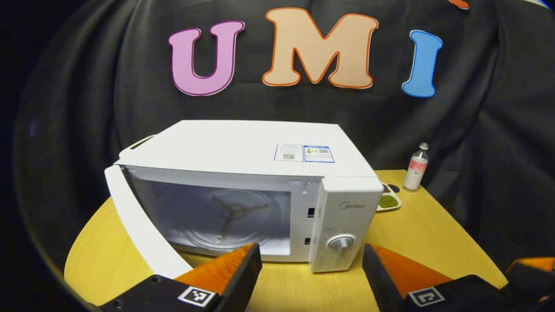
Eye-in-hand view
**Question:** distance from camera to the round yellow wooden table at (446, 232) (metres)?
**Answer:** Roughly 0.349 metres from the viewpoint.

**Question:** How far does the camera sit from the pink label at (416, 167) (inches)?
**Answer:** Around 20.4 inches.

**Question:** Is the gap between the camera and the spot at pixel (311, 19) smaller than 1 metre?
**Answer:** yes

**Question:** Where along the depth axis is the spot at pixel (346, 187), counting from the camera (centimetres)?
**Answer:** Depth: 21.5 centimetres.

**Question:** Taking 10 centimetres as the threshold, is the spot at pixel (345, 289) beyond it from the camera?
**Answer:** yes

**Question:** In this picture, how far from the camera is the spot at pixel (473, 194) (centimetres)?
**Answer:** 56.7 centimetres or so.

